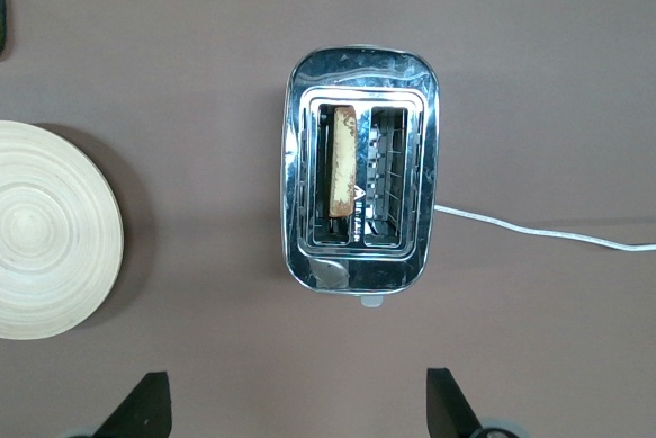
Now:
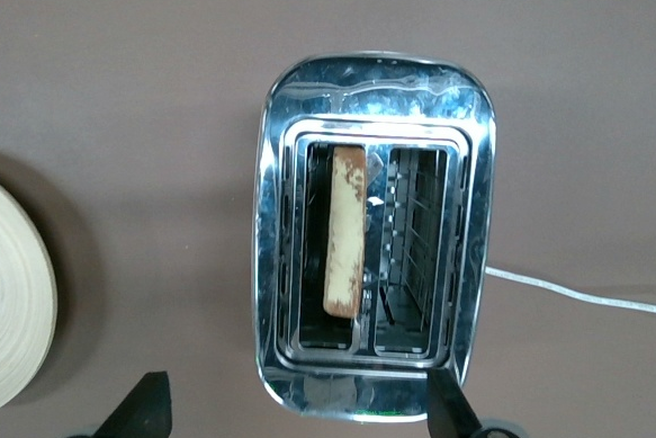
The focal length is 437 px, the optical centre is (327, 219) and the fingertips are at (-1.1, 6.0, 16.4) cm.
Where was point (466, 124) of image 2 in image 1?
[419, 90]
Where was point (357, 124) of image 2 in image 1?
[350, 92]
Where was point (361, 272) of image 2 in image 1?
[354, 182]
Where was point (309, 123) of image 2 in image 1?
[319, 91]
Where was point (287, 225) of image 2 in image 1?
[305, 160]
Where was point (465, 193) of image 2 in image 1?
[421, 135]
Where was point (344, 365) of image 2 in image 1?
[344, 253]
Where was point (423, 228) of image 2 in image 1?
[396, 166]
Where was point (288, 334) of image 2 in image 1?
[306, 235]
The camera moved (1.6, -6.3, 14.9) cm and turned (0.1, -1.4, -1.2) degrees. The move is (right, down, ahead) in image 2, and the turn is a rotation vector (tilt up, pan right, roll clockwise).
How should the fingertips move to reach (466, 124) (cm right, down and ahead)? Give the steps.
In image 1: (419, 90)
Lens distortion: small
Corrected for the turn = (419, 90) rotated by (-0.1, 1.4, 1.2) degrees = (433, 92)
Parallax in x = 433 − 466 = -33 px
Pixels from centre = 433 − 327 = 106 px
Depth = (focal length × move right − pixels from centre × move ahead) ÷ parallax = (437 × 1.6 − 106 × 14.9) ÷ (-33) = (699.2 − 1579.4) ÷ (-33) = -880.2 ÷ (-33) = 26.7 cm
Right of the camera = (x − centre x) × depth ÷ focal length = (466 − 327) × 26.7 ÷ 437 = 8.5 cm
Down from the camera = (y − centre y) × depth ÷ focal length = (124 − 219) × 26.7 ÷ 437 = -5.8 cm
Offset = (right, down, depth) − fingertips = (8.5, -5.8, 26.7) − (-1.1, 6.0, 16.4) = (9.6, -11.8, 10.3) cm
Would the fingertips close on that exact spot? no
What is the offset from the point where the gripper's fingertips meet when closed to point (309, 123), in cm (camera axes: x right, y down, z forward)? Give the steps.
In image 1: (319, 91)
Lens distortion: small
Corrected for the turn = (319, 91) rotated by (-0.1, 1.4, 1.2) degrees = (332, 92)
Parallax in y = 92 − 123 = -31 px
Pixels from centre = 92 − 219 = -127 px
Depth = (focal length × move down − pixels from centre × move ahead) ÷ parallax = (437 × (-6.3) − (-127) × 14.9) ÷ (-31) = (-2753.1 − (-1892.3)) ÷ (-31) = -860.8 ÷ (-31) = 27.8 cm
Right of the camera = (x − centre x) × depth ÷ focal length = (309 − 327) × 27.8 ÷ 437 = -1.1 cm
Down from the camera = (y − centre y) × depth ÷ focal length = (123 − 219) × 27.8 ÷ 437 = -6.1 cm
Offset = (right, down, depth) − fingertips = (-1.1, -6.1, 27.8) − (-1.1, 6.0, 16.4) = (0.0, -12.1, 11.4) cm
Would the fingertips close on that exact spot? no
